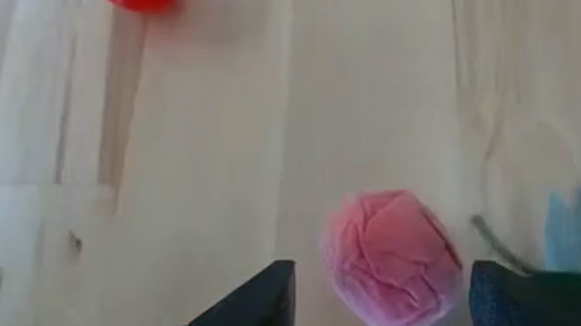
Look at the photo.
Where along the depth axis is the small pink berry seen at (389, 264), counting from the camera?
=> Roughly 0.105 metres.
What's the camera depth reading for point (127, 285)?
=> Roughly 0.132 metres.
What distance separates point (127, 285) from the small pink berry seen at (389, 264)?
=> Roughly 0.067 metres.
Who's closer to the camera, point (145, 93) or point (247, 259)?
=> Point (247, 259).
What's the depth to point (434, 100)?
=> Roughly 0.136 metres.
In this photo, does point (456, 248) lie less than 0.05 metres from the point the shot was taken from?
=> No.
